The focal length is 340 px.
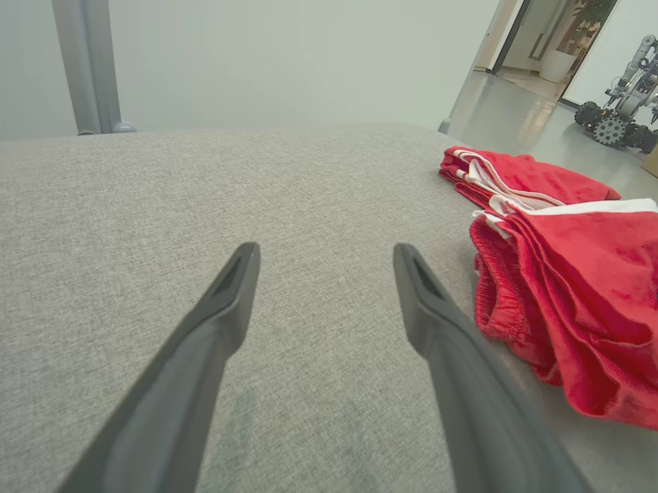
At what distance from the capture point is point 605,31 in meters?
2.89

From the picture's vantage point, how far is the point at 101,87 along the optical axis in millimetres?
485

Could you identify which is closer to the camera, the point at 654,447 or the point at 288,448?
the point at 288,448

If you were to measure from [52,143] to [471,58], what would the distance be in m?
0.98

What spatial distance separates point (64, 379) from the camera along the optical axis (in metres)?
0.13

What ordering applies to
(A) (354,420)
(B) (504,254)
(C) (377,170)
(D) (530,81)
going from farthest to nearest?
(D) (530,81) > (C) (377,170) > (B) (504,254) > (A) (354,420)

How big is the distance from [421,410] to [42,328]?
0.579ft

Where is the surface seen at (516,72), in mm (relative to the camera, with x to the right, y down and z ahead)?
(2162, -2014, 3814)

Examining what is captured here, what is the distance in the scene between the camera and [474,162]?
34.1 centimetres

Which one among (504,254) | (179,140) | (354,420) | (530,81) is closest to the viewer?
(354,420)

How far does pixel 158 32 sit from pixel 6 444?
571 millimetres

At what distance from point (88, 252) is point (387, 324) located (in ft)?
0.56

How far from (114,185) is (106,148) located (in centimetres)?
5.9

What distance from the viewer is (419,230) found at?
282mm

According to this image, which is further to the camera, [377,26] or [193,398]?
[377,26]

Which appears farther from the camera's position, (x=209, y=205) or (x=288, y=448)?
(x=209, y=205)

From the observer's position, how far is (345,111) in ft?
2.58

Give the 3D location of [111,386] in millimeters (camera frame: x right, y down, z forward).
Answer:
(-88, 57, 131)

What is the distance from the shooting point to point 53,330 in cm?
13.9

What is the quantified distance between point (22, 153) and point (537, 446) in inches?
12.87

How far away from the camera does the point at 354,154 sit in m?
0.37

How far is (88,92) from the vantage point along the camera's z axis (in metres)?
0.47

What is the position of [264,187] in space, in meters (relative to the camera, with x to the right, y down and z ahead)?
(-0.053, -0.049, 0.272)
